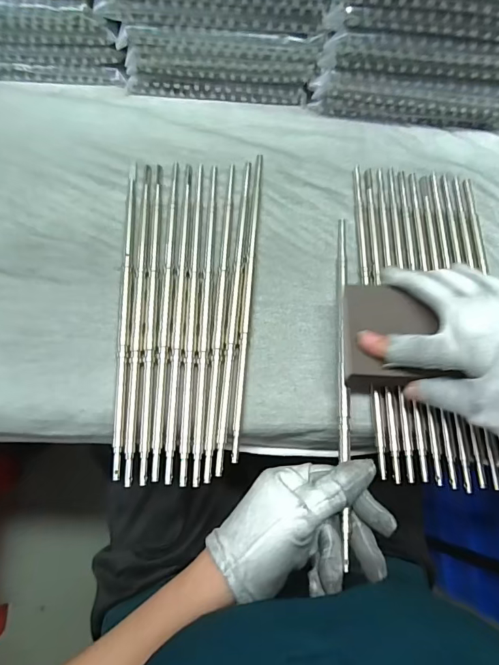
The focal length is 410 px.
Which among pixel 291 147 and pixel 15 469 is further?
pixel 15 469

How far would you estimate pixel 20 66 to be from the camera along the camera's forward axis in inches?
15.11

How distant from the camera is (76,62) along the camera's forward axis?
381 millimetres

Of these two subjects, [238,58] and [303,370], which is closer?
[303,370]

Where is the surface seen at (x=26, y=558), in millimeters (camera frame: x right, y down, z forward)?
(-523, 529, 956)

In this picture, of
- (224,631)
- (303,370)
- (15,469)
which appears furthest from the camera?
(15,469)

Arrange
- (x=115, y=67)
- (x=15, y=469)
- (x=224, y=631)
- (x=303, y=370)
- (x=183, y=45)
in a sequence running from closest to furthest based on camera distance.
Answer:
1. (x=224, y=631)
2. (x=303, y=370)
3. (x=183, y=45)
4. (x=115, y=67)
5. (x=15, y=469)

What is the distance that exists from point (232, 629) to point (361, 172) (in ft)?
1.180

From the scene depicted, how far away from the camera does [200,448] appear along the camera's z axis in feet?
0.927

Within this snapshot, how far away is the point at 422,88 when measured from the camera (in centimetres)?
35.4

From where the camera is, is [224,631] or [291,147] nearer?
[224,631]

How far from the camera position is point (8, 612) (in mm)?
911

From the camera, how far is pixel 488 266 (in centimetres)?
34.0

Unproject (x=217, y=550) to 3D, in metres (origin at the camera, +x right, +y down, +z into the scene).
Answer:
(-0.020, 0.134, 0.250)

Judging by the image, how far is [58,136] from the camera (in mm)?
369

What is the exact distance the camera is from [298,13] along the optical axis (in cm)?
32.2

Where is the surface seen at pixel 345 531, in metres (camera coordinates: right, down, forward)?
(0.060, 0.124, 0.256)

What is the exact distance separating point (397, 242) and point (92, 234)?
25.6 cm

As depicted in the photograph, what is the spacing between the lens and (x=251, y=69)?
1.216 feet

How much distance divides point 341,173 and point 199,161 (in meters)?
0.129

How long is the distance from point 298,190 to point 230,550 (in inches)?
11.40

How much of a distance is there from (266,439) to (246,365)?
5.8 cm
